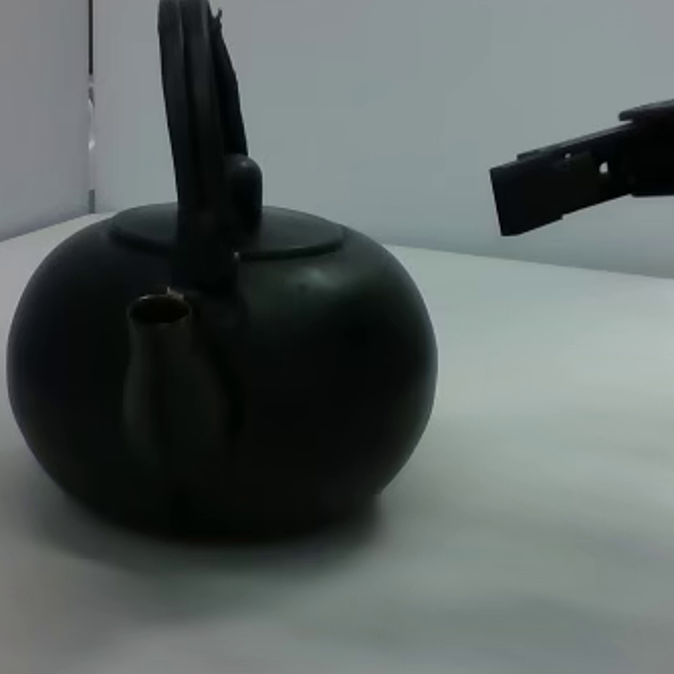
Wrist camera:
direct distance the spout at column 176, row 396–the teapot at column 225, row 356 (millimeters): 34
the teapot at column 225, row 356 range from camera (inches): 12.7
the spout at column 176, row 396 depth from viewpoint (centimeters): 29.2
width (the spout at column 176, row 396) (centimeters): 2.5
